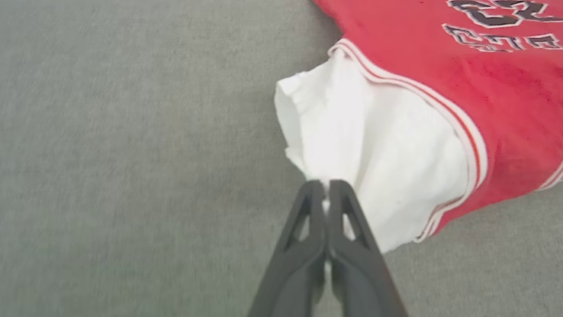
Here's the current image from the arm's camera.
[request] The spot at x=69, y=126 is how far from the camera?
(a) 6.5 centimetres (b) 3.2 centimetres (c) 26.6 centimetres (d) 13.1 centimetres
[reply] c
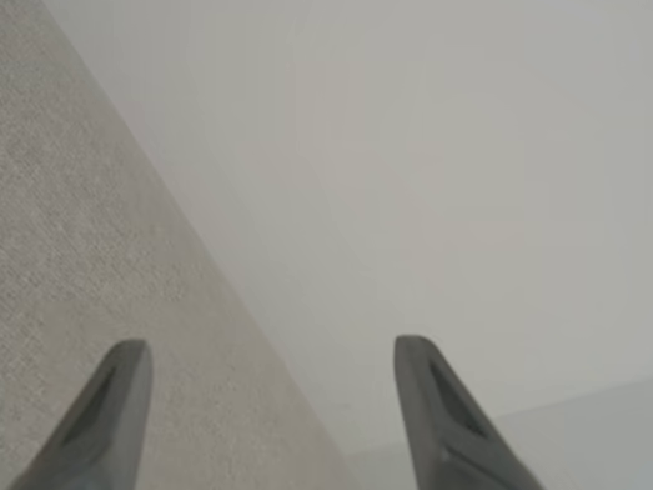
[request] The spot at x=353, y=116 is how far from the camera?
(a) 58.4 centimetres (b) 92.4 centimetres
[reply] a
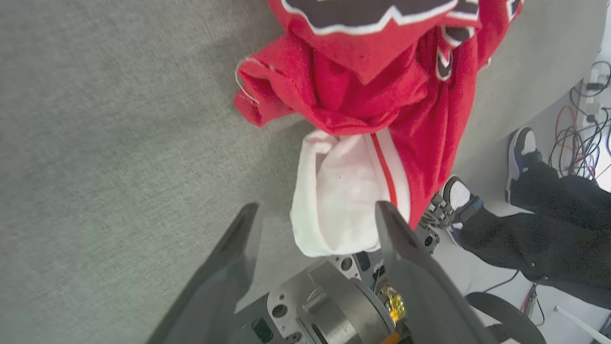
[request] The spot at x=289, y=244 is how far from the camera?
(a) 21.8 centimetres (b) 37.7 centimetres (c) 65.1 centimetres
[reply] a
